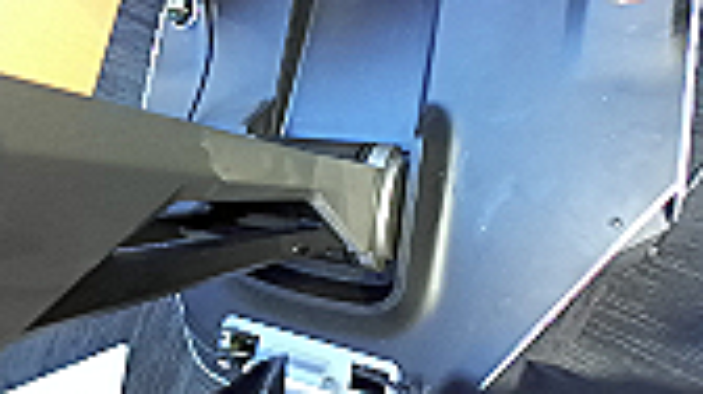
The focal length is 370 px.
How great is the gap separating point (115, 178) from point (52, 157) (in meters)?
0.02

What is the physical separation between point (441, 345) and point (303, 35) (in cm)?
42.0

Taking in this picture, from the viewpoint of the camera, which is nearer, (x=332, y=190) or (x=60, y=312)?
(x=60, y=312)

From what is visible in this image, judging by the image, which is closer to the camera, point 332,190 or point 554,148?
point 332,190

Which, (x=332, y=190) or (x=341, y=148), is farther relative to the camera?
(x=341, y=148)

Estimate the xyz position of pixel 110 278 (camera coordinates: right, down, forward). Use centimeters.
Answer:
(-8.1, 2.8, 12.8)

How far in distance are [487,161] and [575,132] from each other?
0.266 ft

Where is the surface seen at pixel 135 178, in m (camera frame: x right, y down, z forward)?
(-0.067, -0.007, 0.120)

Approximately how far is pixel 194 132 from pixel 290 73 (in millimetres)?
373

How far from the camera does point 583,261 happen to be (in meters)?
0.33

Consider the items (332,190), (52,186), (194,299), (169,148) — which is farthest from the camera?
(194,299)

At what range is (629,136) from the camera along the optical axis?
0.33 m

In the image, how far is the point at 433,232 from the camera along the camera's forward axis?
374mm

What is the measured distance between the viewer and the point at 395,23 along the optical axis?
1.500 feet

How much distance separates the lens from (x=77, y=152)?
0.10m

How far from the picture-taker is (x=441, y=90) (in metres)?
0.39

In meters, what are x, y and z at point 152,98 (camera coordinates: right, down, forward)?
(-0.285, -0.154, 0.550)

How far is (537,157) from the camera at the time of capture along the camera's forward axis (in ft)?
1.15

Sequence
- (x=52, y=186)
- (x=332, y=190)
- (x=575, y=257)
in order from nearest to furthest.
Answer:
(x=52, y=186)
(x=332, y=190)
(x=575, y=257)

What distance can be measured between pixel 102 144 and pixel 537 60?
15.22 inches

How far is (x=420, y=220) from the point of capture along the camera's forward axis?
37.6cm

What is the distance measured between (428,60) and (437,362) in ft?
1.07

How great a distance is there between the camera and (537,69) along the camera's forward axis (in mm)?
360
